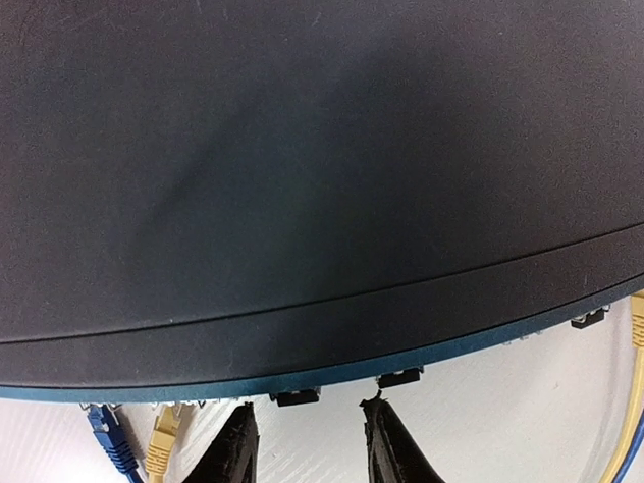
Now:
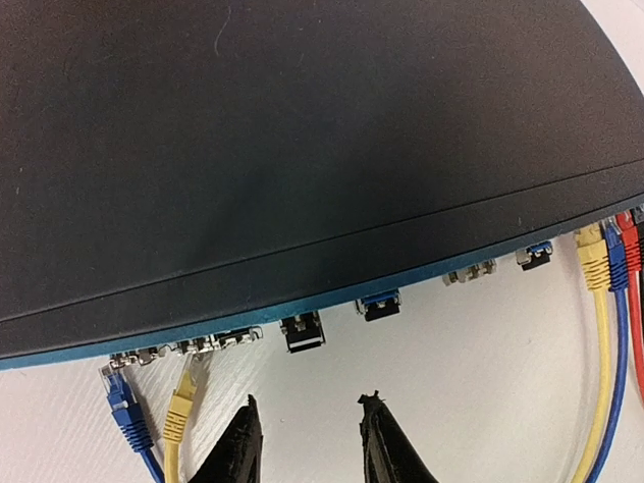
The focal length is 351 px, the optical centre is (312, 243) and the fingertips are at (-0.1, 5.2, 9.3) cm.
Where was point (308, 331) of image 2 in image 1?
[303, 394]
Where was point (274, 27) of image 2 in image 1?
out of view
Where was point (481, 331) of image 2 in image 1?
[507, 376]
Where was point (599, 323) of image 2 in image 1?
[635, 382]
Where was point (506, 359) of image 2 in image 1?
[529, 405]
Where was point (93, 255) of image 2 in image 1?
[47, 286]
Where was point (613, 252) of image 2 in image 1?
out of view
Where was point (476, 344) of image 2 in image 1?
[499, 390]
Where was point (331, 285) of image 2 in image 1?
[336, 359]
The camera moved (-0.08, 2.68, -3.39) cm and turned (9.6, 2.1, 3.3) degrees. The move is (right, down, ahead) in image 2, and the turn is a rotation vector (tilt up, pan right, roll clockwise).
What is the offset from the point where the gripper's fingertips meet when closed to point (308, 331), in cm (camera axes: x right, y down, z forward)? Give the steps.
Match in image 1: (303, 394)
Lens distortion: small
Corrected for the turn = (303, 394) rotated by (-9.6, -2.1, -3.3) degrees = (300, 471)
Shift in y = 471 − 331 = 140 px
Pixels from centre = 471 − 243 = 228 px
Depth = (focal length × move down − pixels from centre × move ahead) / shift = (351 × 2.68 − 228 × (-3.39)) / 140 = (940.68 − (-772.92)) / 140 = 1713.6 / 140 = 12.2 cm
Right of the camera = (x − centre x) × depth / focal length = (308 − 312) × 12.2 / 351 = -0.1 cm
Down from the camera = (y − centre y) × depth / focal length = (331 − 243) × 12.2 / 351 = 3.1 cm
From the fingertips = (right, down, depth) − fingertips = (-0.1, 3.1, 12.2) − (-0.1, 5.2, 9.3) = (0.0, -2.1, 2.9) cm
Between the fingers? no
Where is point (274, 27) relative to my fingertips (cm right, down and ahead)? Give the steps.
Match in image 1: out of view, so can't triangulate
Estimated depth ≈ 13.1 cm
Right of the camera ≈ -1.6 cm
Down from the camera ≈ -9.3 cm
From the fingertips = (right, down, depth) − fingertips = (-1.6, -9.3, 13.1) − (-0.1, 5.2, 9.3) = (-1.5, -14.5, 3.8) cm
Between the fingers? no
